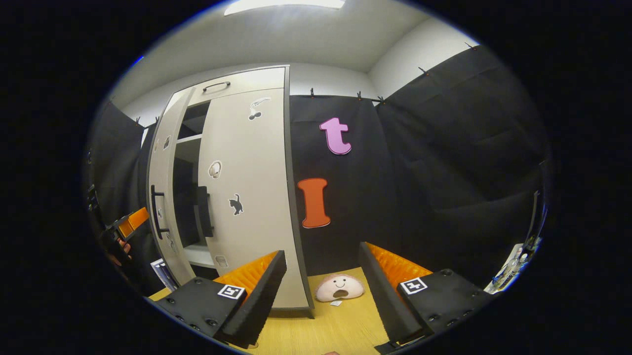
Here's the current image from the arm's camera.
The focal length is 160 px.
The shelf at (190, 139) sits 0.384 metres from the camera.
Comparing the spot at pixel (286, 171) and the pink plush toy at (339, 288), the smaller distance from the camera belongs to the spot at pixel (286, 171).
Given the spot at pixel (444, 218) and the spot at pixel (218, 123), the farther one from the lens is the spot at pixel (444, 218).
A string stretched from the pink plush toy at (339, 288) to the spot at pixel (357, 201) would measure 0.582 metres.
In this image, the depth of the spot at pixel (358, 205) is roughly 0.934 metres.
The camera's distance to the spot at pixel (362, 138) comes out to 1.002 metres.
